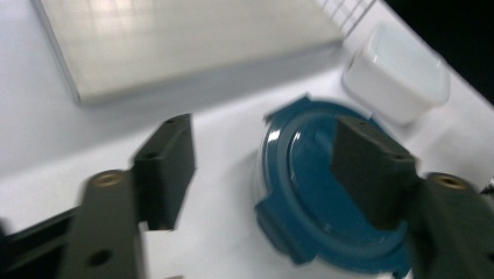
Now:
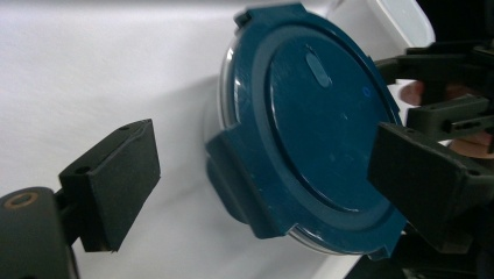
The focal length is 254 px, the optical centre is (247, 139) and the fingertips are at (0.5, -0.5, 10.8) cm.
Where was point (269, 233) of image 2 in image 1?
[299, 262]
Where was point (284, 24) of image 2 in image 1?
[298, 115]
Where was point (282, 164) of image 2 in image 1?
[304, 214]
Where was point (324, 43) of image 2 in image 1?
[330, 120]
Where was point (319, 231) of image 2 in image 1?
[336, 261]
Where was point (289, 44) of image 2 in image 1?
[302, 128]
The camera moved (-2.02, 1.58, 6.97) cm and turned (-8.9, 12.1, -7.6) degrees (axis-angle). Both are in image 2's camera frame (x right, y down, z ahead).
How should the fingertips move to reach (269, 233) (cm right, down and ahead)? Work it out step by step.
In image 1: (299, 262)
Lens distortion: small
Without the rotation = (299, 262) rotated by (8.9, -12.1, 7.6) degrees = (230, 217)
Shift in x = 230 − 269 = -39 px
Pixels from centre = 230 − 247 = -17 px
Depth = (focal length × move right − pixels from centre × move ahead) / shift = (254 × (-2.02) − (-17) × 6.97) / (-39) = (-513.08 − (-118.49)) / (-39) = -394.59 / (-39) = 10.1 cm
Right of the camera = (x − centre x) × depth / focal length = (269 − 247) × 10.1 / 254 = 0.9 cm
Down from the camera = (y − centre y) × depth / focal length = (233 − 139) × 10.1 / 254 = 3.7 cm
Offset = (right, down, depth) − fingertips = (0.9, 3.7, 10.1) − (0.5, -0.5, 10.8) = (0.4, 4.2, -0.7) cm
Between the fingers? no
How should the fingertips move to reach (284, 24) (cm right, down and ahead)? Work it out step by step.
In image 1: (298, 115)
Lens distortion: small
Without the rotation = (298, 115) rotated by (8.9, -12.1, 7.6) degrees = (250, 79)
Shift in y = 79 − 24 = 55 px
Pixels from centre = 79 − 139 = -60 px
Depth = (focal length × move down − pixels from centre × move ahead) / shift = (254 × 1.58 − (-60) × 6.97) / 55 = (401.32 − (-418.2)) / 55 = 819.52 / 55 = 14.9 cm
Right of the camera = (x − centre x) × depth / focal length = (284 − 247) × 14.9 / 254 = 2.2 cm
Down from the camera = (y − centre y) × depth / focal length = (24 − 139) × 14.9 / 254 = -6.7 cm
Offset = (right, down, depth) − fingertips = (2.2, -6.7, 14.9) − (0.5, -0.5, 10.8) = (1.7, -6.2, 4.1) cm
Between the fingers? no
